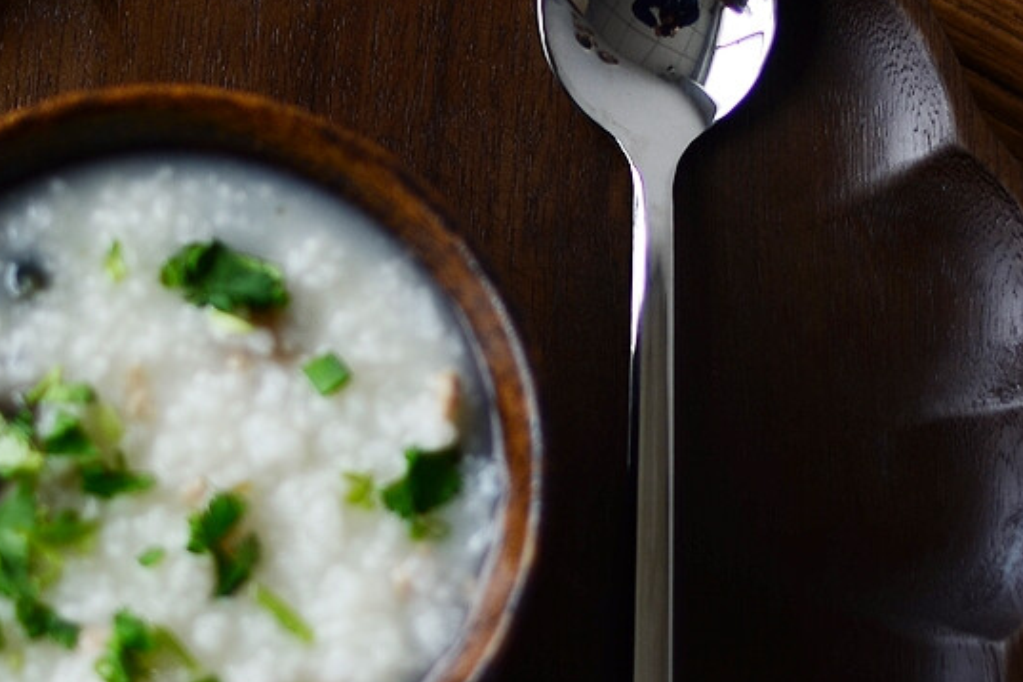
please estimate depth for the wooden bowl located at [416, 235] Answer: 0.355 m.
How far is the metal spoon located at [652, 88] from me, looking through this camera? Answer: Roughly 0.391 m.
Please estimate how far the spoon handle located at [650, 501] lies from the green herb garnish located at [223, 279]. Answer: Straight line: 0.079 m.
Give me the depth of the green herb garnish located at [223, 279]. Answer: It's 0.352 m away.
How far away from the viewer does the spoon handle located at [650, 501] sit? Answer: 0.369 m.
